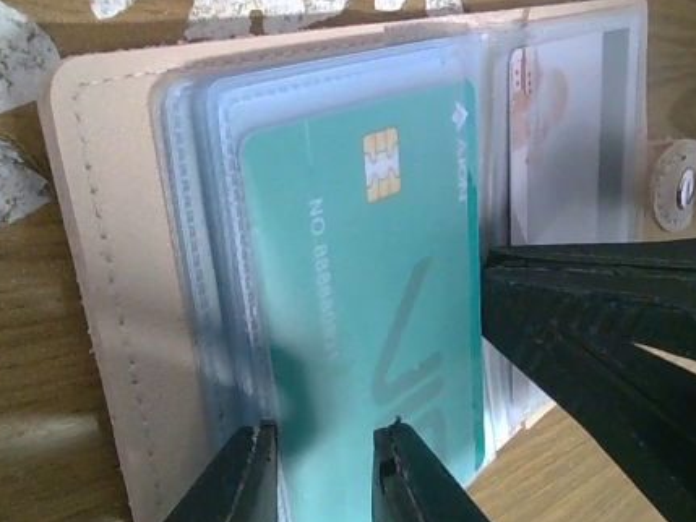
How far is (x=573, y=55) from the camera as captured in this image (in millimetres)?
146

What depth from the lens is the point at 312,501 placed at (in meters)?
0.106

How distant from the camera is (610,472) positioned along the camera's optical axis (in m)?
0.224

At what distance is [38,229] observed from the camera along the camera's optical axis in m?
0.078

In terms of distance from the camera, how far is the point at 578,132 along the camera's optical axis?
151 mm

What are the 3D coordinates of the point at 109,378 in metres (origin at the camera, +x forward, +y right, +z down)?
(0.084, -0.032, 0.016)

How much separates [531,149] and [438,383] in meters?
0.055

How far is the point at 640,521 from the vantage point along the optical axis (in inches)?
10.01

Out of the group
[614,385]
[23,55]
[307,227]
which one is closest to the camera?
[23,55]

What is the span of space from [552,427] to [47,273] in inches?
5.96

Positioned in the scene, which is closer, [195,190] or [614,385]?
[195,190]

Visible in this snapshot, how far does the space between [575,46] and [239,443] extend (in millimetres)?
116

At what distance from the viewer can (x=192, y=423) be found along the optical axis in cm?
9.3

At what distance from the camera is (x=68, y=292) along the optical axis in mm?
82

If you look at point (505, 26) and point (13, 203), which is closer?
point (13, 203)

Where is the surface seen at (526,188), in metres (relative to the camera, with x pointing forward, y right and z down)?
(0.142, 0.039, -0.016)

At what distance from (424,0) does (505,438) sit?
0.105 m

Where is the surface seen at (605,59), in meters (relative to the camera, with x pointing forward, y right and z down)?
(0.156, 0.063, -0.050)

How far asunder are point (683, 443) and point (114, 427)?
4.48 inches

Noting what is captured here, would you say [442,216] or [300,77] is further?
[442,216]

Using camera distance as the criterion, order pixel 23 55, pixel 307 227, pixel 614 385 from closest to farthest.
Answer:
1. pixel 23 55
2. pixel 307 227
3. pixel 614 385

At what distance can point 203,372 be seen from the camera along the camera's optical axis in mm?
91
